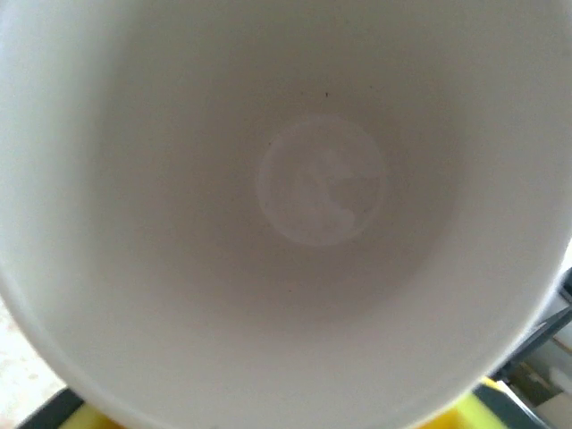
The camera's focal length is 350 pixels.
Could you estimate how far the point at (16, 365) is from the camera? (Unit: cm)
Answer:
42.7 cm
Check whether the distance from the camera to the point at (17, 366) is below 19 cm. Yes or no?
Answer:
no
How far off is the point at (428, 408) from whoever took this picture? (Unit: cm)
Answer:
5.0 cm
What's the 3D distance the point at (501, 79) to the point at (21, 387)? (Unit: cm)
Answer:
54.7 cm
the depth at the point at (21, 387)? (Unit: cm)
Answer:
41.6 cm
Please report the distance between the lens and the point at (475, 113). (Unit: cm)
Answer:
7.7 cm
